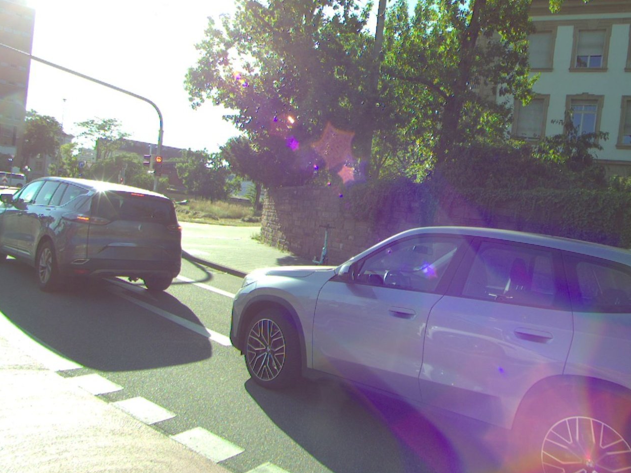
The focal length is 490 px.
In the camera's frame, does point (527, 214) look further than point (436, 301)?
Yes

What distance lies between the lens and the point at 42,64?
17.3 meters

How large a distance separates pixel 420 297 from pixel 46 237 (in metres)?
6.49

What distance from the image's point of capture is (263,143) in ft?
69.3

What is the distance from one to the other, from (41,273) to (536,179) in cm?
960

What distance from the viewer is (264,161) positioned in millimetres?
21425

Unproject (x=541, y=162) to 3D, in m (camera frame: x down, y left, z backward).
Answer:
(-1.96, -6.19, -12.81)

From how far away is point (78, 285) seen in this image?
8426 millimetres

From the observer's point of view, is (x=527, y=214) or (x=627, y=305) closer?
(x=627, y=305)

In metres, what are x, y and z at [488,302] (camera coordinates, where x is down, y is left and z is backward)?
(0.47, -1.29, -3.54)

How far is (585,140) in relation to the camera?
11.6 meters

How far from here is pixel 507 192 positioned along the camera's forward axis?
10.3 m

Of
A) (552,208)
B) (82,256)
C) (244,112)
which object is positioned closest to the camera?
(82,256)

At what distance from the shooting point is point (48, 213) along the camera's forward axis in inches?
299

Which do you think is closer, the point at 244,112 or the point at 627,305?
the point at 627,305

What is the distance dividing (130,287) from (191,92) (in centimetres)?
842

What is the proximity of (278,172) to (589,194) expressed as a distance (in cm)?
1311

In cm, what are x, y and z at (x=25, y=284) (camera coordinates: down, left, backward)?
(70, 443, -805)

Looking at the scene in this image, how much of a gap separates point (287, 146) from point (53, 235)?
39.6 ft

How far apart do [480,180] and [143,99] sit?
1450 centimetres

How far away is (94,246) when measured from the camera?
23.7 ft

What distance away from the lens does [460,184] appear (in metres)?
11.4

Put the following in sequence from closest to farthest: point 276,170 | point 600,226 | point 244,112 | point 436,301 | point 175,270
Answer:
point 436,301 → point 175,270 → point 600,226 → point 244,112 → point 276,170
